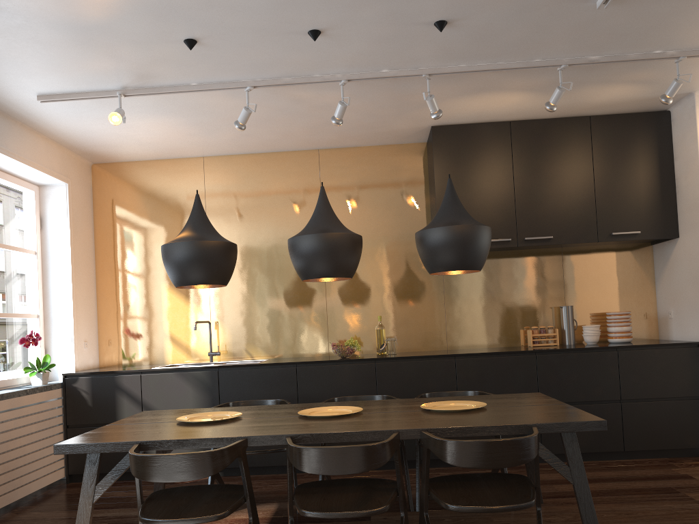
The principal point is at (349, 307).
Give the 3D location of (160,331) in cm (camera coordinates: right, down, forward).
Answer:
(-175, 23, 557)

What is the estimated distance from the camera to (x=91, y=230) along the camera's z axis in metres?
5.58

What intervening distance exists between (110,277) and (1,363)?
152 ft

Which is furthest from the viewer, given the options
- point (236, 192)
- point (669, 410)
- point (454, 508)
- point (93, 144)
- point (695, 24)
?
point (236, 192)

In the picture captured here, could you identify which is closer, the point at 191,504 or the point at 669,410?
the point at 191,504

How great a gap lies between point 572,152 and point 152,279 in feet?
12.6

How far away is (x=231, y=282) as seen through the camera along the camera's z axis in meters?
5.55

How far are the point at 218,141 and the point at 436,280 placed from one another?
2266 millimetres

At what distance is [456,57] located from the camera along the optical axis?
377 cm

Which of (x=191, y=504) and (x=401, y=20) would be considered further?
(x=401, y=20)

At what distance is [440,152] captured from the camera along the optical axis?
198 inches

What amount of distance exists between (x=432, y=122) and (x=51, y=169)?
3139mm

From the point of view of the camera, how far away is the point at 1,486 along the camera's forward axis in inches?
160

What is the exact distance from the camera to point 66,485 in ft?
15.8

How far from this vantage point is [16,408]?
4520 mm

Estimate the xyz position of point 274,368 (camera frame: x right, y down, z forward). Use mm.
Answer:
(-595, 484, 4806)

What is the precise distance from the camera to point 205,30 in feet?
10.7

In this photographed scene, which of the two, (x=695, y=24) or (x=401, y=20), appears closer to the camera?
(x=401, y=20)

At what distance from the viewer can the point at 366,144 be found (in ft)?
18.0

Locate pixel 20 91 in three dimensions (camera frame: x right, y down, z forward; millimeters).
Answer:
(-2138, -1408, 3927)

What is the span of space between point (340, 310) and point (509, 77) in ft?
7.92

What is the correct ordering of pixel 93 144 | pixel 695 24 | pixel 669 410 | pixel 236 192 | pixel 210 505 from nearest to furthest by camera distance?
pixel 210 505, pixel 695 24, pixel 669 410, pixel 93 144, pixel 236 192

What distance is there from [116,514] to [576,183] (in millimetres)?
4266
